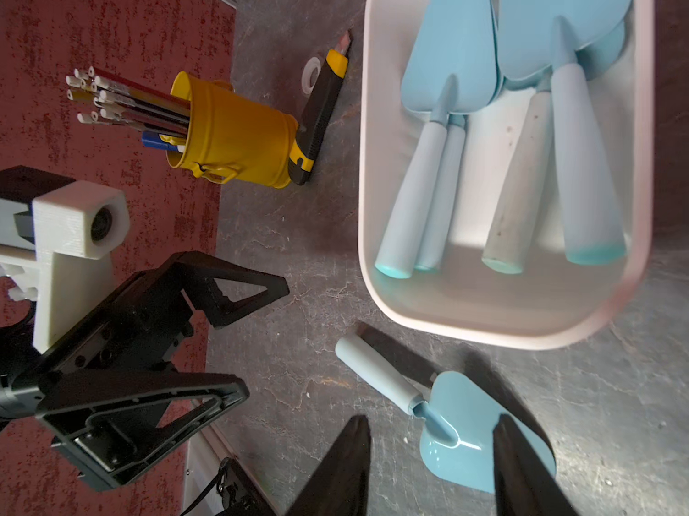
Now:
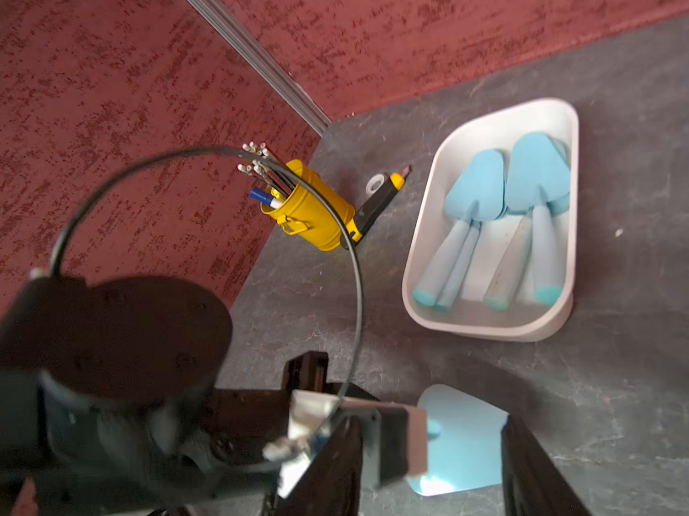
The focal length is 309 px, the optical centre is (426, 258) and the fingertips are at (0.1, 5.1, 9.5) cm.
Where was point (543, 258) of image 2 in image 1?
[576, 178]
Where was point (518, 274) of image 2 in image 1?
[534, 208]
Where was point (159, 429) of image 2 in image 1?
out of view
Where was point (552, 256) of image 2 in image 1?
[593, 167]
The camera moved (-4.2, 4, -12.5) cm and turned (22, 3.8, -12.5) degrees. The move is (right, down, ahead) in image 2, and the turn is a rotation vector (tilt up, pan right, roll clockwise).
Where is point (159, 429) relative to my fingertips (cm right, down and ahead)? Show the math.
Match in image 1: out of view, so can't triangulate
Depth by eye ≈ 13.4 cm
Right of the camera ≈ -11.6 cm
Down from the camera ≈ 6.9 cm
From the fingertips = (right, down, depth) - fingertips = (-11.6, 6.9, 13.4) - (0.1, 5.1, 9.5) = (-11.7, 1.8, 3.9) cm
Between the fingers? no
